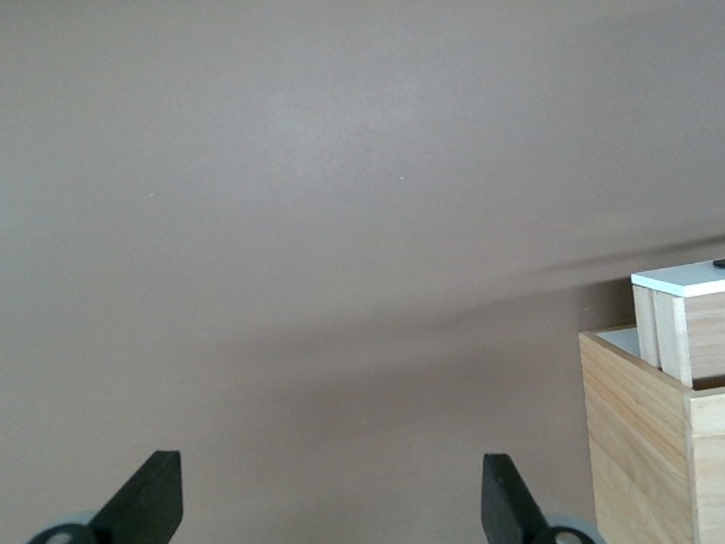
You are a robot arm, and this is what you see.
Tell me how far into the scene the drawer seen at (711,324) sits, measured from the camera.
A) 29.5 cm
B) 12.9 cm
C) 19.5 cm
D) 44.6 cm
D
Not the pixel distance, the real one: how far is the drawer seen at (711,324) from the spot at (457,493)?
A) 20.3 cm
B) 33.5 cm
B
Kindly provide the distance between the spot at (13,98) and the spot at (656,314).
A) 107.2 cm
B) 67.6 cm
B
The spot at (124,424) to the spot at (350,61), how far?
A) 48.4 cm
B) 107.5 cm
C) 72.1 cm
D) 160.1 cm
A
Please estimate how far the spot at (159,116) lies from the spot at (494,131).
A) 15.0 cm
B) 23.3 cm
C) 9.6 cm
D) 36.2 cm
D
Is the spot at (350,61) farther from the camera than the spot at (656,314), or is it the other way around?
A) the spot at (350,61)
B) the spot at (656,314)
A
